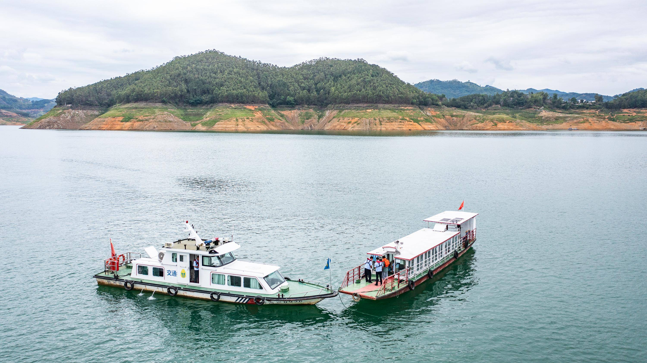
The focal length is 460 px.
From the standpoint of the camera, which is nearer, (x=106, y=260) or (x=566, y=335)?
(x=566, y=335)

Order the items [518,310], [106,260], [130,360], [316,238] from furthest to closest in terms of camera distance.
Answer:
[316,238] > [106,260] > [518,310] > [130,360]

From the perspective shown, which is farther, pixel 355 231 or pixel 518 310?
pixel 355 231

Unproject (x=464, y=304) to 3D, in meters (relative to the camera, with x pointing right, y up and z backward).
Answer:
(10.97, -9.58, -36.00)

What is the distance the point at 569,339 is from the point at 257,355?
20.1 meters

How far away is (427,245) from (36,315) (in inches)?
1272

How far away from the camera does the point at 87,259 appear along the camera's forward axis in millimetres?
45500

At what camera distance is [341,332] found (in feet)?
104

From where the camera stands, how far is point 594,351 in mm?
28781

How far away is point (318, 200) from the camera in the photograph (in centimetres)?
7194

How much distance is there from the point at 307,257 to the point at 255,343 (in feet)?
52.3

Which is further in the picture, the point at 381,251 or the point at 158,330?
the point at 381,251

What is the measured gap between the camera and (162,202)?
71062 mm

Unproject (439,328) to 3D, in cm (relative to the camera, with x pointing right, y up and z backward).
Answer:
(806, -1018, -3219)

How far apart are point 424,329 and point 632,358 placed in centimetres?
1232

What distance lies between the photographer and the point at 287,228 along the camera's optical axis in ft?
184

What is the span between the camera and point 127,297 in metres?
37.7

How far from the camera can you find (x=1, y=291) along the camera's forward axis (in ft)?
124

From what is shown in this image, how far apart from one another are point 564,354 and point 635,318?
351 inches

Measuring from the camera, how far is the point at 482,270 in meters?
43.5

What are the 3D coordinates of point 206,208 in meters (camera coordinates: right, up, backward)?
(-16.83, -3.91, -67.00)

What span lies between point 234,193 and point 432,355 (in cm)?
5514

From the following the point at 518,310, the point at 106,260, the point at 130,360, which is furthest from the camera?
the point at 106,260
